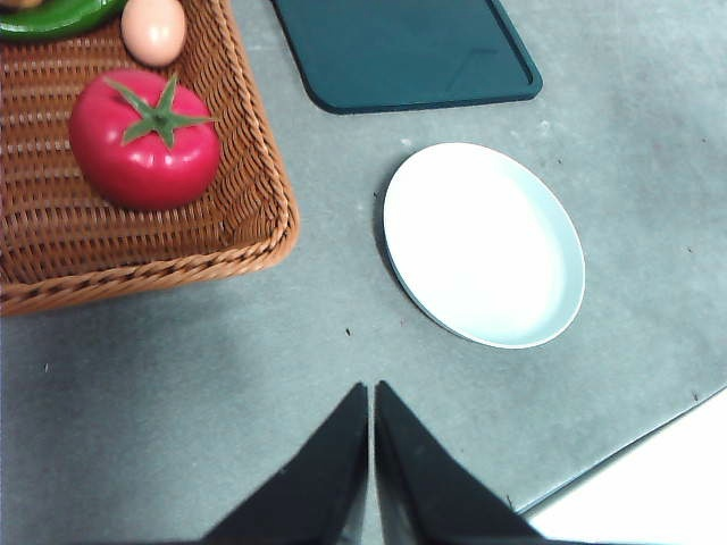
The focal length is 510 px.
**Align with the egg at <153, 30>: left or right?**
left

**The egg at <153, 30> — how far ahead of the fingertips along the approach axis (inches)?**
11.2 in

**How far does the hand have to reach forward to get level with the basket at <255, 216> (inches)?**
8.5 in

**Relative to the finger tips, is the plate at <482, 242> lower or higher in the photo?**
higher

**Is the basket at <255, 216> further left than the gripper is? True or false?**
true

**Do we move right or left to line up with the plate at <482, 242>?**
right

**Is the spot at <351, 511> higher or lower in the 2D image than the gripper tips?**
lower

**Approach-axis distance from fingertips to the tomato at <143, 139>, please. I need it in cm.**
18.7 cm

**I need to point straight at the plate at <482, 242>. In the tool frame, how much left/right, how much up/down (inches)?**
3.7 in to the right, then 2.3 in down

